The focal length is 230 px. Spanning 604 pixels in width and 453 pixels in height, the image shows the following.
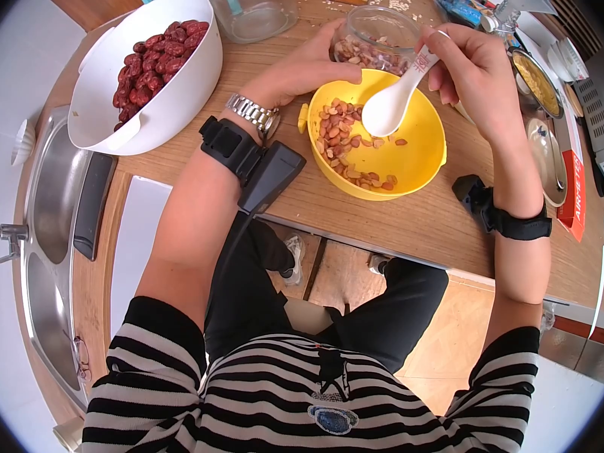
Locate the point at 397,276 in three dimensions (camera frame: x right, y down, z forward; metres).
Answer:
(0.279, 0.147, 0.634)

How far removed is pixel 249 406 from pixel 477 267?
285 millimetres

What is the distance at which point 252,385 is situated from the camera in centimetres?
17.1

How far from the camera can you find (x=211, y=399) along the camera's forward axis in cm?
13.9

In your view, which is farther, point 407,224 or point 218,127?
point 407,224

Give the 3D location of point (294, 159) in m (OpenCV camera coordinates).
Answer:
(-0.007, -0.058, 0.197)

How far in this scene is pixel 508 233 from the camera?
0.149 meters

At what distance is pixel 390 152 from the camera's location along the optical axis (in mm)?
227

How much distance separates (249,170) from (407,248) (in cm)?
17.6

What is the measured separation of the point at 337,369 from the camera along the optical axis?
22.2cm

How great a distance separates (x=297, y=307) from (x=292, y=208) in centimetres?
36.9

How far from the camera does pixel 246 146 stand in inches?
7.60

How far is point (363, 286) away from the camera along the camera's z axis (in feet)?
3.152

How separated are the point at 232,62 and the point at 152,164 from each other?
17.6cm

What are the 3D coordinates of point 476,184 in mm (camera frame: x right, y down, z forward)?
(174, -40, 181)

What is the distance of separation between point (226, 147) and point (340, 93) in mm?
134

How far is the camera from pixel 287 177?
0.201 m

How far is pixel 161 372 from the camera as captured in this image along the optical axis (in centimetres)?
12.0

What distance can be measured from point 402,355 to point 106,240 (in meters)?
0.598
